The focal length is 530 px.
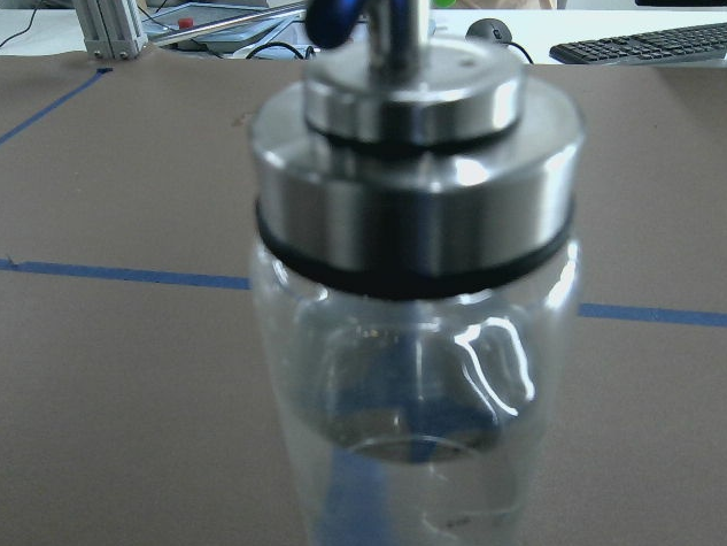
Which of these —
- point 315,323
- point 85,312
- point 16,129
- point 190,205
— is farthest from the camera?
point 16,129

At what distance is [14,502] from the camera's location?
0.677ft

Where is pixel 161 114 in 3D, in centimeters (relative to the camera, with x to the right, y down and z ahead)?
(-19.4, -15.2, 50.9)

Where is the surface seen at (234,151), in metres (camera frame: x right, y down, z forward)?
(-0.107, -0.102, 0.444)

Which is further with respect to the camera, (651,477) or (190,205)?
(190,205)

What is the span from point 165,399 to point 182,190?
0.197 metres

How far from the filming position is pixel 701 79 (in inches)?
21.38

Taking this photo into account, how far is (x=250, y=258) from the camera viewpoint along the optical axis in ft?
1.067

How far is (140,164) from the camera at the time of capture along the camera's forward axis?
0.428 meters

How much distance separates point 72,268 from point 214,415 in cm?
15.6

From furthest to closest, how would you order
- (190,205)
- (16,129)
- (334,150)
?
(16,129)
(190,205)
(334,150)

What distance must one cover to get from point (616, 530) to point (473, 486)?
0.171ft

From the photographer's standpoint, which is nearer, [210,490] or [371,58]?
[371,58]

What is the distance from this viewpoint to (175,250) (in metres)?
0.336

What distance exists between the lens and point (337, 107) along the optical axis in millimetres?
70

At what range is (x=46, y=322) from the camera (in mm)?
287

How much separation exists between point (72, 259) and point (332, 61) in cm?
31.1

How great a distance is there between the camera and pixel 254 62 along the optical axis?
622 mm

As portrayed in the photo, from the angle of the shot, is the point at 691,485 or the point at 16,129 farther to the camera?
the point at 16,129

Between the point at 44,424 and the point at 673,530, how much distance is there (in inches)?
10.20

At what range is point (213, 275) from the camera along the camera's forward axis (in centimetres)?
31.5

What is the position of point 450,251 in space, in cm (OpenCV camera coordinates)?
(1.1, -0.3, 6.9)

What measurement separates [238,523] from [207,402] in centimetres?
6.1
